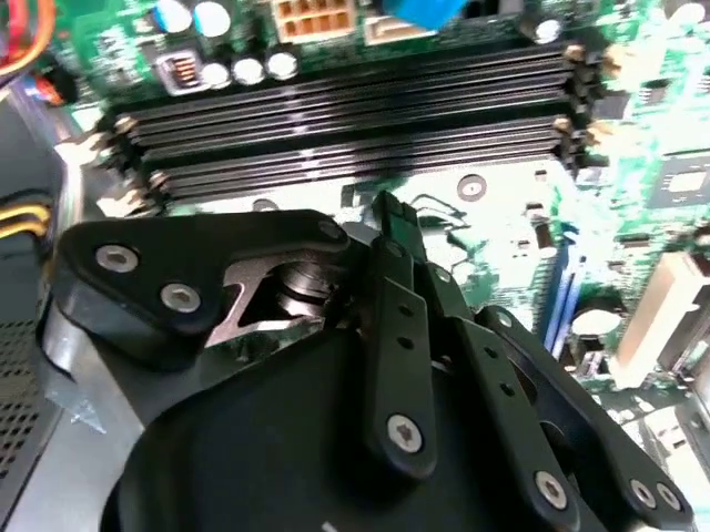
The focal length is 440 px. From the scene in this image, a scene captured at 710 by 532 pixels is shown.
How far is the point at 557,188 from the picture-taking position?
15.2 centimetres

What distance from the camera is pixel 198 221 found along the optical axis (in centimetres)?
9.5

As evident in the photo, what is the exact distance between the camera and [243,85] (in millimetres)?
126

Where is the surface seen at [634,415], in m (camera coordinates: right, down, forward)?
(0.160, 0.086, 0.247)

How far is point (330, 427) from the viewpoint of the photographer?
0.227ft

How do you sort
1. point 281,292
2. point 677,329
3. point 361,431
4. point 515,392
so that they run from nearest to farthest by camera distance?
point 361,431
point 515,392
point 281,292
point 677,329

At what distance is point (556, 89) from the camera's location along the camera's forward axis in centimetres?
12.0

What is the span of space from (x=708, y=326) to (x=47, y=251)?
0.271 m

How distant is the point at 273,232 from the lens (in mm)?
105

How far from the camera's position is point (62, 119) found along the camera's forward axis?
0.136 meters

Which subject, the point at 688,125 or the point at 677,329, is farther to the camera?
the point at 677,329

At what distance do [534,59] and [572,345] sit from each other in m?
0.153

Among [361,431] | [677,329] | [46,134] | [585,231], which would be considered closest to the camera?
[361,431]

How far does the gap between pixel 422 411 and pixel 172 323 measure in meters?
0.043

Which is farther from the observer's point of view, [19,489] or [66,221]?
[66,221]

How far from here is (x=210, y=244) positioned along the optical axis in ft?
0.298

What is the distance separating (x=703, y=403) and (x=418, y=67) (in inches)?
10.02

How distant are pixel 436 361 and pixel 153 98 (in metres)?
0.114

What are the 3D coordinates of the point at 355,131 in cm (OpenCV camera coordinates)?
(0.1, -4.1, 13.6)

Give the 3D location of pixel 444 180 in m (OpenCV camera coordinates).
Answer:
(0.032, -0.029, 0.153)

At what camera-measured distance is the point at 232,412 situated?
0.209 ft

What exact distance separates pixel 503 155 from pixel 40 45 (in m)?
0.127

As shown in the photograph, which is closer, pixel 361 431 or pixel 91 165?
pixel 361 431
